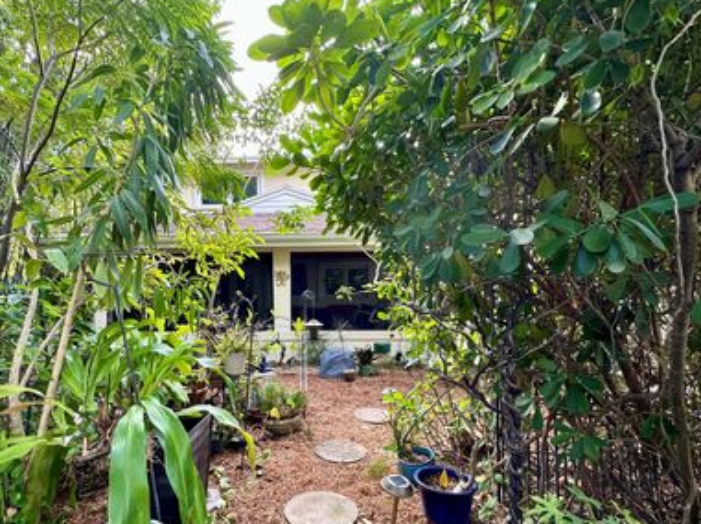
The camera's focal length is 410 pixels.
how far between the plant pot with soil at pixel (446,495) and the stepping stone at pixel (321,512)
Roughly 0.68 m.

